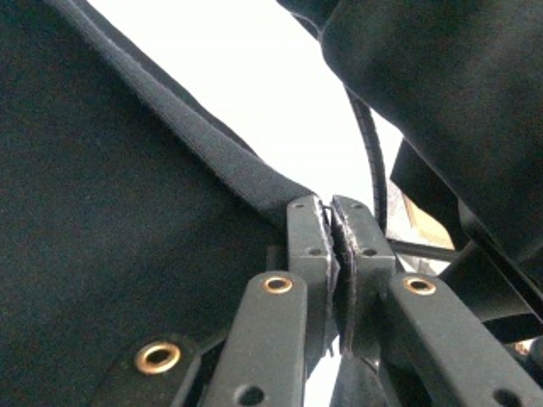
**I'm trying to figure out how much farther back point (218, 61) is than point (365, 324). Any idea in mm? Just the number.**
212

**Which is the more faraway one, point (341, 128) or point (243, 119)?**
point (341, 128)

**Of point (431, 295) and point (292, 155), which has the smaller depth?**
point (431, 295)

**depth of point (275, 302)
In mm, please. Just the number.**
67

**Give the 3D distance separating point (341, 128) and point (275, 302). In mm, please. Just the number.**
321

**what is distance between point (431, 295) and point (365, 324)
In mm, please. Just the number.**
20

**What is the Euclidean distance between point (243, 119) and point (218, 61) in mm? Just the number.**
54

